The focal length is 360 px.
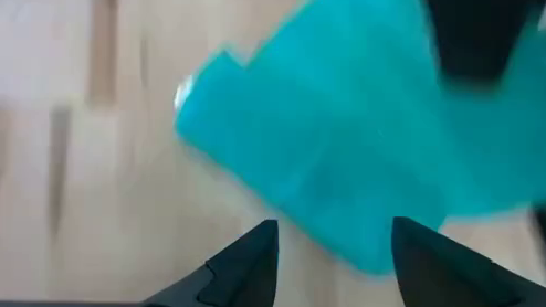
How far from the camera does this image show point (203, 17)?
16.8 cm

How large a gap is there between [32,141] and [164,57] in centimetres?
5.7

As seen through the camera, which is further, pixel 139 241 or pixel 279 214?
pixel 279 214

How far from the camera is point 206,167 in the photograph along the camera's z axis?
5.61 inches

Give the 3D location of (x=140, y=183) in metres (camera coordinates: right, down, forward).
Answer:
(-0.047, 0.011, 0.131)

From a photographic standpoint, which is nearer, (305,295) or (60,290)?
(60,290)

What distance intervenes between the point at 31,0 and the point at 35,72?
0.03 metres

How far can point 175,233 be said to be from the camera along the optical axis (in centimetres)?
12.9

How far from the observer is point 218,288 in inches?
2.47

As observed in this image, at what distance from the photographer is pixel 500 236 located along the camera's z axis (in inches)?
7.66

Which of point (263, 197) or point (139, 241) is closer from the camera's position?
point (139, 241)

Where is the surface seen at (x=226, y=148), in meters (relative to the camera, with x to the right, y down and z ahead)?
(-0.018, -0.002, 0.145)

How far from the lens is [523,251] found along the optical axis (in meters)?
0.20

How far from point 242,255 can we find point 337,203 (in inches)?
3.25

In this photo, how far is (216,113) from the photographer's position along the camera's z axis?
0.15 metres

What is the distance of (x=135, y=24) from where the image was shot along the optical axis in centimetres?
15.2

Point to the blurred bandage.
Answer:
[373,135]

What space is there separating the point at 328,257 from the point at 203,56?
0.335ft
